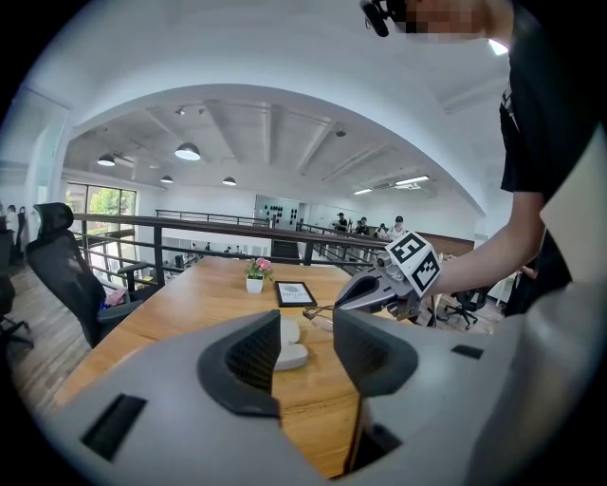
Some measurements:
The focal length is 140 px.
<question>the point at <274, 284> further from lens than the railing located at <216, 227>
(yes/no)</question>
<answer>no</answer>
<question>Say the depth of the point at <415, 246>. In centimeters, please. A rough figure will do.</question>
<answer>I'd estimate 20 centimeters.</answer>
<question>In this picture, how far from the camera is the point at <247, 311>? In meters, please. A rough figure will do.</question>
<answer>It's 0.43 meters away.</answer>
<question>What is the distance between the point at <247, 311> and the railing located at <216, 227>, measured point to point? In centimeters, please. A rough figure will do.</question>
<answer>That's roughly 73 centimeters.</answer>
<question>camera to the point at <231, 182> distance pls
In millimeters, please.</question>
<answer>The camera is 4765 millimeters from the point at <231, 182>.</answer>
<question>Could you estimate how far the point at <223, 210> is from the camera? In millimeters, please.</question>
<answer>Roughly 5305 millimeters.</answer>
